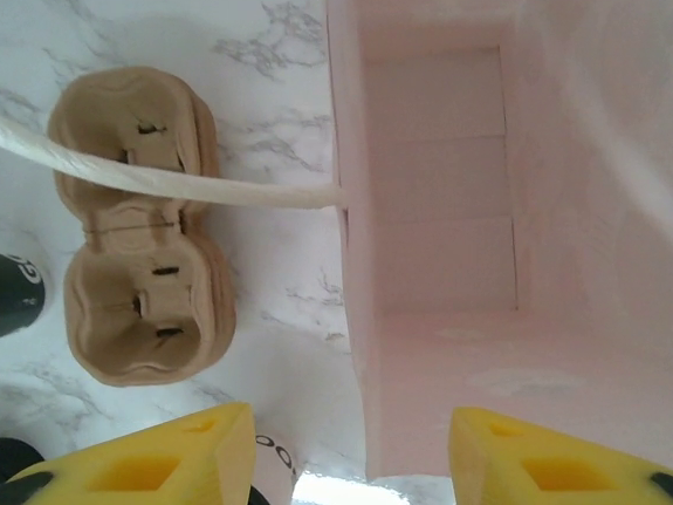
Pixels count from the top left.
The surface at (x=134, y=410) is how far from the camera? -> 396 mm
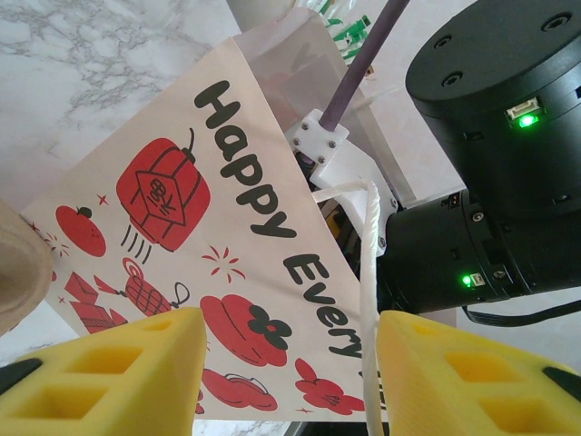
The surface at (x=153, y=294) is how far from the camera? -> 213 mm
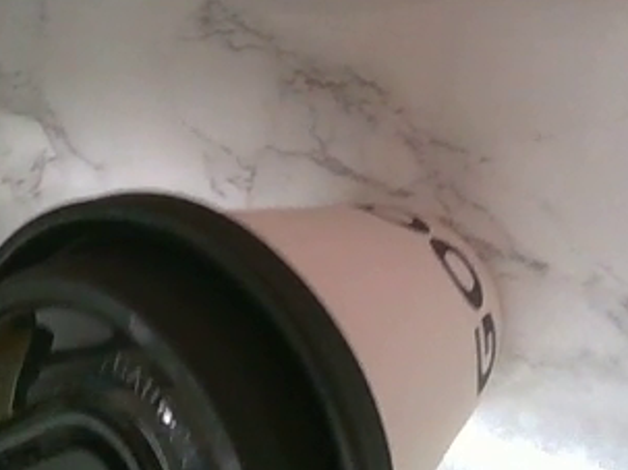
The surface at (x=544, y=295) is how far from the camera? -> 209 mm
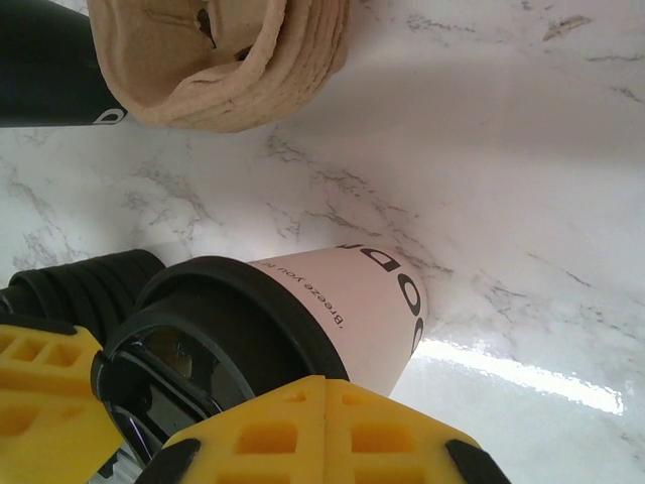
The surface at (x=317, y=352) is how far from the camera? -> 102 mm
